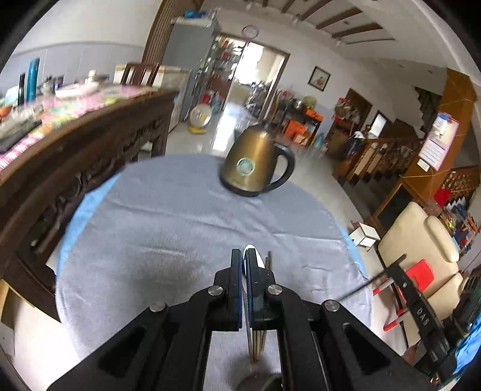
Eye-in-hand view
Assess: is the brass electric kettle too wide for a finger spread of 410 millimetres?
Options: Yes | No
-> No
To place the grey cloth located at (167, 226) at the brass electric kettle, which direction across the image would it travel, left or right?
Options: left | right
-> right
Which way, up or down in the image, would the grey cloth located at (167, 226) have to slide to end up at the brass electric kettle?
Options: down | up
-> up
